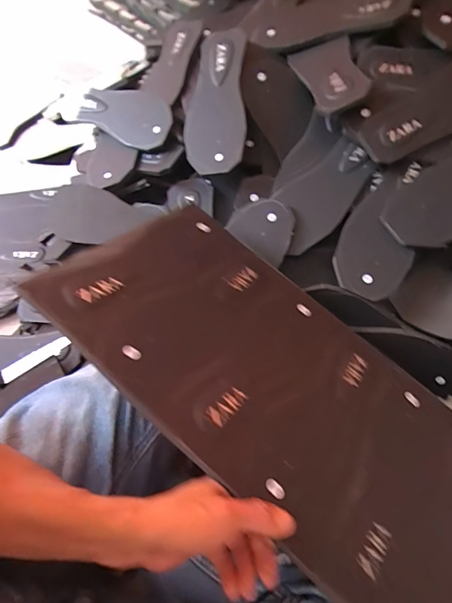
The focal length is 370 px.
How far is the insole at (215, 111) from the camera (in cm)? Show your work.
Edges: (215, 32), (215, 174)
Actual span ≈ 22.9 cm
Apparent span = 174 - 32 = 142 px
Distance = focal length · actual span / apparent span = 370 · 22.9 / 142 = 59.7 cm
